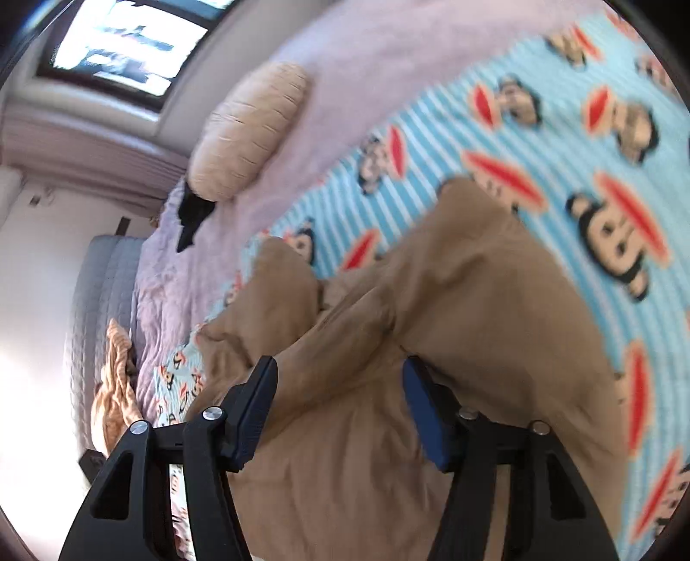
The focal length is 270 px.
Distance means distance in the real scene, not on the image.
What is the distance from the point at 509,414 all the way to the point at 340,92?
0.448 meters

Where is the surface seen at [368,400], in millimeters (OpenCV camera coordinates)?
(19, 66, 156)

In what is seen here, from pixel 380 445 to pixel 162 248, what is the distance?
4.122ft

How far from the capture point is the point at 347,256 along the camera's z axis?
257 millimetres

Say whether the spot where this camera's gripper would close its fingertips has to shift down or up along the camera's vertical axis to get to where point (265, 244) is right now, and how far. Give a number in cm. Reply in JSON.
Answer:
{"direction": "up", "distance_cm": 8.2}

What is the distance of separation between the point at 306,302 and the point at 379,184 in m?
0.135

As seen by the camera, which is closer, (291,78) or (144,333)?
(291,78)

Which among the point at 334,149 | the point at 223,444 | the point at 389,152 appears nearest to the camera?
the point at 223,444

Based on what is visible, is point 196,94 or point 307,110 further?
point 196,94

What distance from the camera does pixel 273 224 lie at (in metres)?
0.365

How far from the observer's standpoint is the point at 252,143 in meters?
0.395

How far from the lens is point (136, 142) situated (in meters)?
1.116

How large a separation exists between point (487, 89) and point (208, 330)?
0.449m

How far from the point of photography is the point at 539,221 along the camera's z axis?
14.0cm

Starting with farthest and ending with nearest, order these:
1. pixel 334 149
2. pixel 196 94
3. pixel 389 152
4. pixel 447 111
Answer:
1. pixel 196 94
2. pixel 334 149
3. pixel 389 152
4. pixel 447 111

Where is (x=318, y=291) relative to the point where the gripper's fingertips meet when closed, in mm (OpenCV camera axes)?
(-18, -39, 98)

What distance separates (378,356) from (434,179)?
6.10 inches

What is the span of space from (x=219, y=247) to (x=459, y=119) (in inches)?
19.74

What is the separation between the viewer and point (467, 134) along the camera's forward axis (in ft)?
0.594

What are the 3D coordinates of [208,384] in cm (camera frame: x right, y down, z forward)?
(-16.0, 11.1, 28.7)

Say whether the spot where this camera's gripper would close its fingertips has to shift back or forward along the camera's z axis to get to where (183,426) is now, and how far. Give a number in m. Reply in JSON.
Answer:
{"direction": "back", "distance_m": 0.065}

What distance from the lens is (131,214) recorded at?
1.579 meters

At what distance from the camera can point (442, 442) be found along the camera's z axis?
0.061 m

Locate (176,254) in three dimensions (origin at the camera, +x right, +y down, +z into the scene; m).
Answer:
(-0.605, -0.152, 0.854)

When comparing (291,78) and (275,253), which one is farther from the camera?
(291,78)

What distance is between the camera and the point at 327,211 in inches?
11.44

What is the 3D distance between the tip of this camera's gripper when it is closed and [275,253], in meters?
0.131
